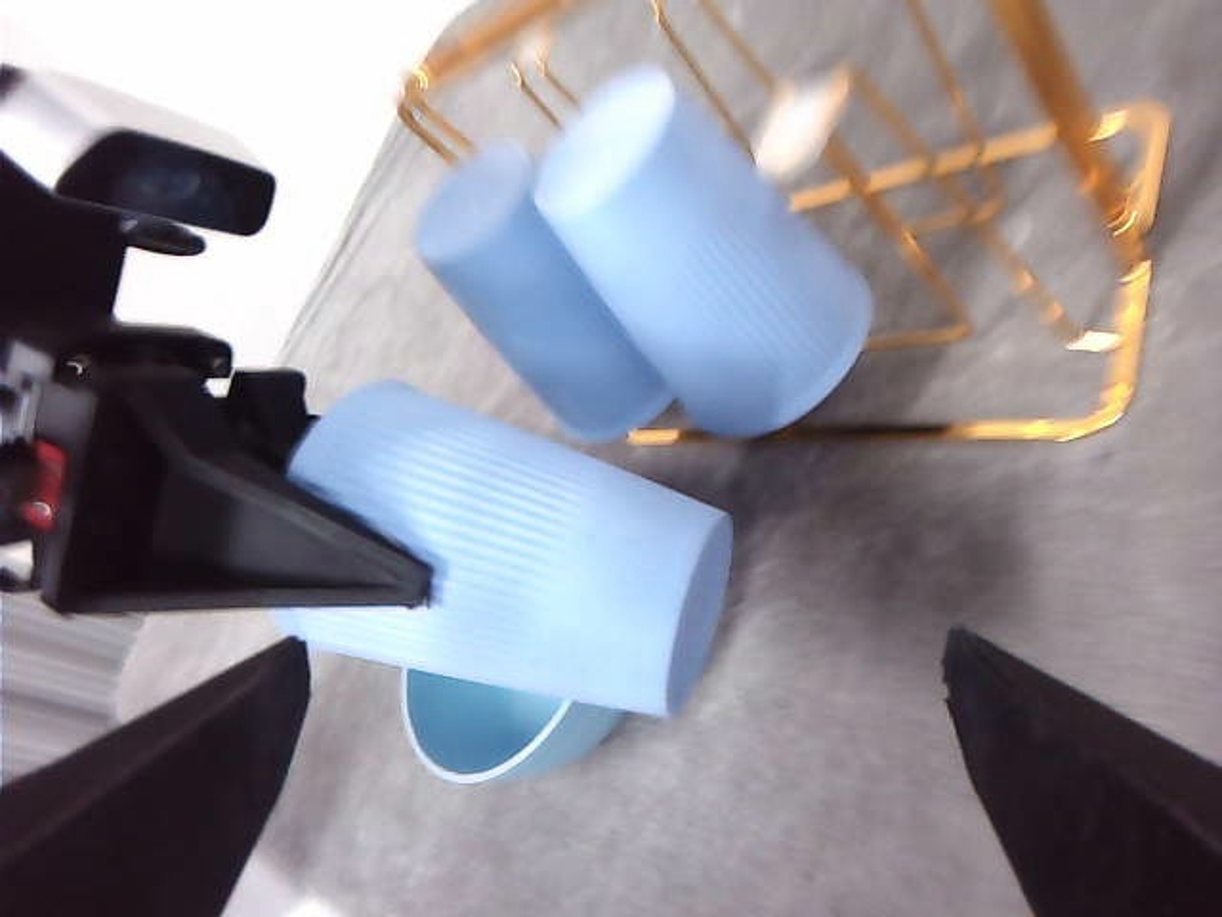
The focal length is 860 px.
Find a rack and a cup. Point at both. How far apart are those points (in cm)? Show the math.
Rack: pixel (1129, 249), depth ≈ 28.1 cm
Cup: pixel (518, 553), depth ≈ 19.7 cm
Offset across the image ≈ 20.8 cm
Depth offset = 28.1 − 19.7 = 8.4 cm
Distance = √(offset across the image² + depth offset²) = √(20.8² + 8.4²) = 22.4 cm
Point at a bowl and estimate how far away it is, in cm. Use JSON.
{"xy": [478, 736], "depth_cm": 36.6}
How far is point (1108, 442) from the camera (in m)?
0.272
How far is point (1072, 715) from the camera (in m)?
0.094
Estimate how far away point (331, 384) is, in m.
0.739
